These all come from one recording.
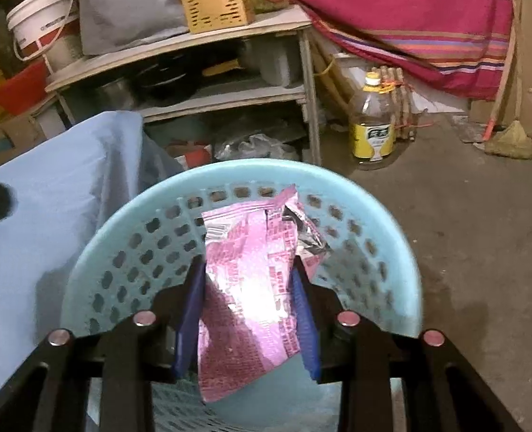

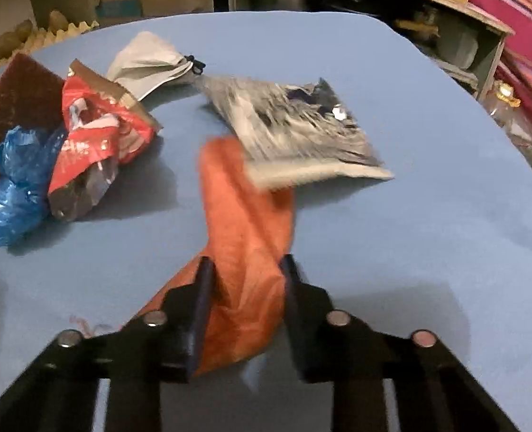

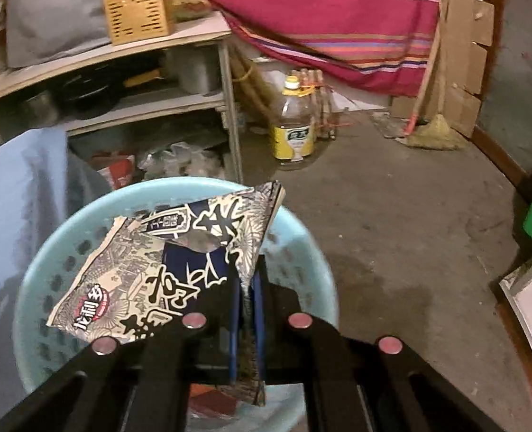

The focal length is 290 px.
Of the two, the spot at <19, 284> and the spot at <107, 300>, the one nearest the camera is the spot at <107, 300>.
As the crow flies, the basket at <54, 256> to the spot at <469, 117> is 160.9 cm.
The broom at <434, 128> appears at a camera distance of 112.9 cm.
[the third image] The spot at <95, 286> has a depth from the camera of 12.2 cm.
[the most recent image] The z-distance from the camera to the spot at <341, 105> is 128.8 cm.
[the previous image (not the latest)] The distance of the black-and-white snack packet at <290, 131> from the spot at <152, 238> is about 9.3 cm.
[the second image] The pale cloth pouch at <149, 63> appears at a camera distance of 20.3 cm.
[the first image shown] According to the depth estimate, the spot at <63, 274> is 22.1 cm from the camera.
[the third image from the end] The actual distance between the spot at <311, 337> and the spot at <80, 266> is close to 20.2 cm.
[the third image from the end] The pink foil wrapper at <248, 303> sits 10.7 cm from the camera.
